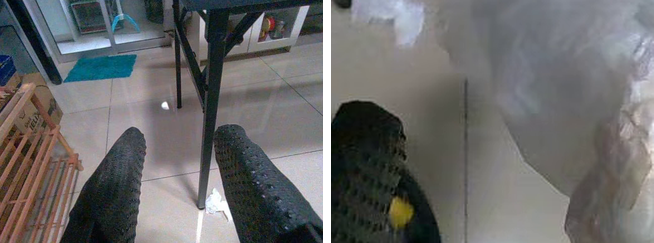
closest between point column 420, row 33 and the crumpled white plastic bag @ column 640, row 93:
the crumpled white plastic bag @ column 640, row 93
which farther point column 476, row 225 vs point column 358, row 230:
point column 476, row 225
measured distance point column 483, row 142 to the crumpled white plastic bag @ column 640, row 93:
62.2 centimeters
